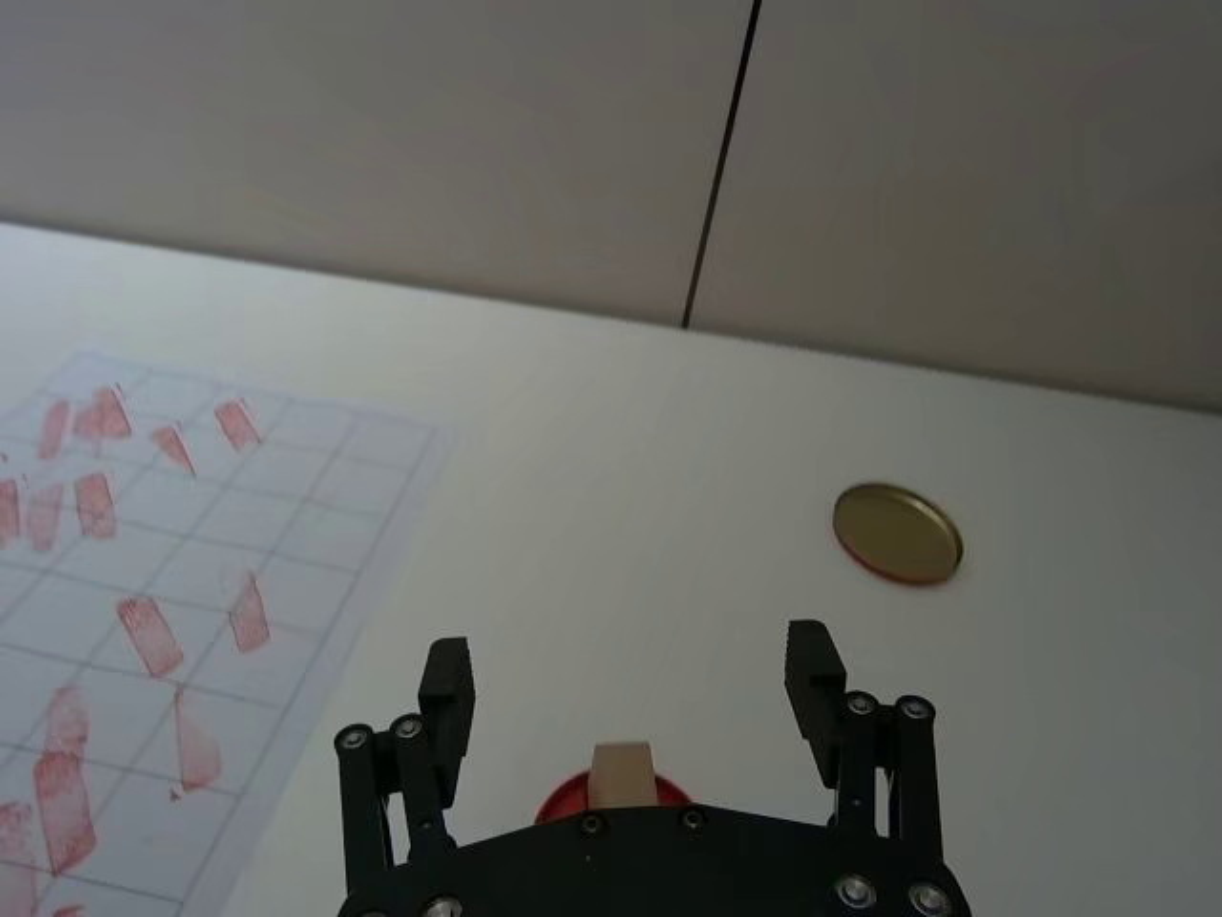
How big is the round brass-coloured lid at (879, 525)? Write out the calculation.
Physical span ≈ 6.5 cm
Opposite edges: (835, 503), (960, 565)
Span in the image = √((960 − 835)² + (565 − 503)²) = 140 px
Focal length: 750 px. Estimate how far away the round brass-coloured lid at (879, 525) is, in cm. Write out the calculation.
Depth = focal length × physical span / span in the image = 750 × 6.5 / 140 = 34.8 cm
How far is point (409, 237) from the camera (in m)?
0.46
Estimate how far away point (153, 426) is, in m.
0.36
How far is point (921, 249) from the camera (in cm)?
43.6
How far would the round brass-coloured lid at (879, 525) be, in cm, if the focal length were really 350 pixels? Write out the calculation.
Depth = focal length × physical span / span in the image = 350 × 6.5 / 140 = 16.2 cm
